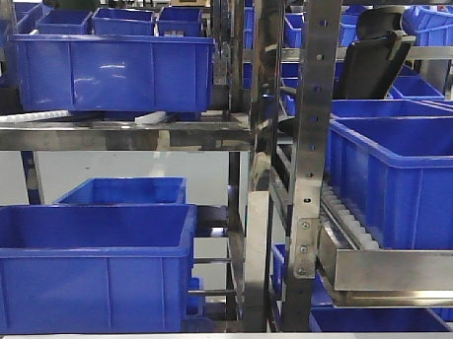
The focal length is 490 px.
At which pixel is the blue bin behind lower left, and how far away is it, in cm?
(119, 189), 161.5 cm
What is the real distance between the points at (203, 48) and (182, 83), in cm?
9.4
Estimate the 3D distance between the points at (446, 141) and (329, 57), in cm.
55.6
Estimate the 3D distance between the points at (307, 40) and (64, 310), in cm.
63.9
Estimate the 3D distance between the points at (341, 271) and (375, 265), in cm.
5.4
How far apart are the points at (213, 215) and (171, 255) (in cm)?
81.3
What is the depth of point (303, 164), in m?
0.83
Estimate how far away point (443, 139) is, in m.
1.17
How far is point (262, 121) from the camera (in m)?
0.77
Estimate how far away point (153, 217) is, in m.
1.20
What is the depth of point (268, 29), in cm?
71.7
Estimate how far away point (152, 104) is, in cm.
117.0
